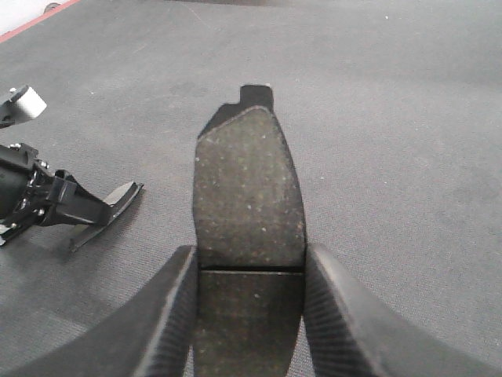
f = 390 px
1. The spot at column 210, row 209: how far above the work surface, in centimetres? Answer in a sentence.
Relative to the work surface, the height of the spot at column 210, row 209 is 23.9cm.
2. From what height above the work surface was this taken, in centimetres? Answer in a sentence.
The lens's height over the work surface is 32.7cm.
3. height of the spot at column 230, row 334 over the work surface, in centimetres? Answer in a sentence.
Relative to the work surface, the height of the spot at column 230, row 334 is 20.9cm.
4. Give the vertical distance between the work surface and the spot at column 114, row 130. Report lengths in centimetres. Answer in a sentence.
The spot at column 114, row 130 is 0.0cm above the work surface.
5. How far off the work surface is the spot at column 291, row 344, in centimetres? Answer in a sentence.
The spot at column 291, row 344 is 20.3cm above the work surface.
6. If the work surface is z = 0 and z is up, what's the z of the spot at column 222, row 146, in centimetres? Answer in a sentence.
Relative to the work surface, the height of the spot at column 222, row 146 is 25.4cm.
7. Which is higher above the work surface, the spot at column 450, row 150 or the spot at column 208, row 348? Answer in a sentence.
The one that's higher is the spot at column 208, row 348.
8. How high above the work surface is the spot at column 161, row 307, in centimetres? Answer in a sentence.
Relative to the work surface, the height of the spot at column 161, row 307 is 25.0cm.
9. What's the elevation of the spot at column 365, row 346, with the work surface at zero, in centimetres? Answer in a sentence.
Relative to the work surface, the height of the spot at column 365, row 346 is 25.6cm.
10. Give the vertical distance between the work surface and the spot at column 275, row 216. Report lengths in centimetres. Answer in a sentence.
Relative to the work surface, the height of the spot at column 275, row 216 is 23.5cm.
